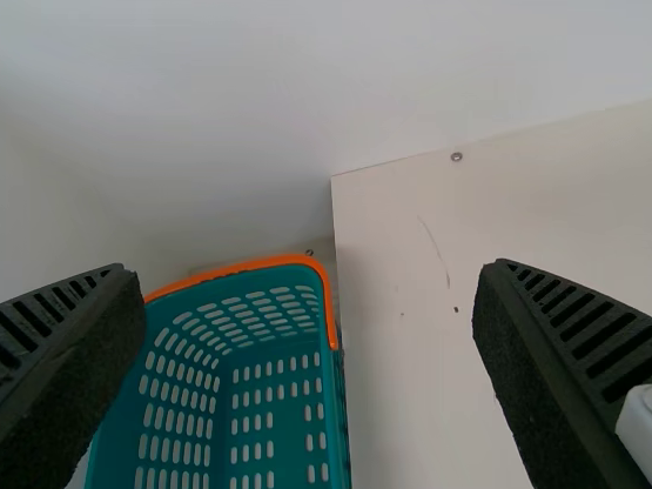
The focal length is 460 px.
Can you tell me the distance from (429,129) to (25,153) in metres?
0.505

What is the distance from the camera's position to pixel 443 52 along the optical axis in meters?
0.483

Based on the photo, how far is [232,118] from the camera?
21.94 inches

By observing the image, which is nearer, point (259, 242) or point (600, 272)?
point (600, 272)

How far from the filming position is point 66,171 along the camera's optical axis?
2.049 ft

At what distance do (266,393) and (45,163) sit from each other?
0.433m

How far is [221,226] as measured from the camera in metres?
0.742

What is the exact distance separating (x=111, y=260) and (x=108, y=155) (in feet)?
0.527

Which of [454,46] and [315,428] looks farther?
[315,428]

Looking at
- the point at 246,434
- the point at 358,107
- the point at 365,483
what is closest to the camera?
the point at 365,483

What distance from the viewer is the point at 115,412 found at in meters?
0.511

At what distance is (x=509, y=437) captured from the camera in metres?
0.416

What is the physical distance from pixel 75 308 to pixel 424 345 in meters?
0.429

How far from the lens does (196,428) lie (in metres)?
0.630

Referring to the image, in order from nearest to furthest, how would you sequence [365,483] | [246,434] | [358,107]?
[365,483]
[358,107]
[246,434]

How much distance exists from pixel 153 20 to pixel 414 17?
260mm

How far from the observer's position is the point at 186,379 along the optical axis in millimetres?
639

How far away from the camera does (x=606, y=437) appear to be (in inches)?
2.60

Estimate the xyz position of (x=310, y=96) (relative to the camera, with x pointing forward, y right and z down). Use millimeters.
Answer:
(532, -18, -172)

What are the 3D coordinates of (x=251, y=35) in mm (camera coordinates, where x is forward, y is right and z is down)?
(467, -76, -214)

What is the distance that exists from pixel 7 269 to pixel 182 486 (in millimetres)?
328

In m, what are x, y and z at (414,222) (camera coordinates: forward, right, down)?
(0.564, 0.109, -0.027)

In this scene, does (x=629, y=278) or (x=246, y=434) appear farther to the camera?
(x=246, y=434)
